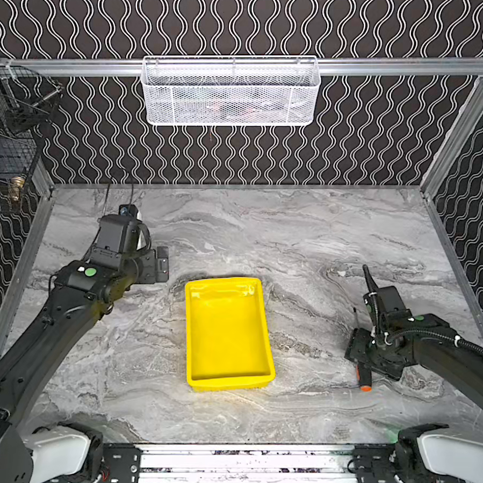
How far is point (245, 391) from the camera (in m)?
0.857
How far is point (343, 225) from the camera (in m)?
1.143
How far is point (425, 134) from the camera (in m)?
1.119
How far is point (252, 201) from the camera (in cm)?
119.6
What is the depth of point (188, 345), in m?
0.844
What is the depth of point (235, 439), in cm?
79.8
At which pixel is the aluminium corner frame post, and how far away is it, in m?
(465, 127), 1.067 m
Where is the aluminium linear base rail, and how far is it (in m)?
(164, 471), 0.768 m
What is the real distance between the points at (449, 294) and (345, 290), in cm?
25.9
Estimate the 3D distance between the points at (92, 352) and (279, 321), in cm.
43.8
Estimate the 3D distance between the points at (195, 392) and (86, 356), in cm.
26.0
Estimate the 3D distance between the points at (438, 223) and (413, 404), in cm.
58.9
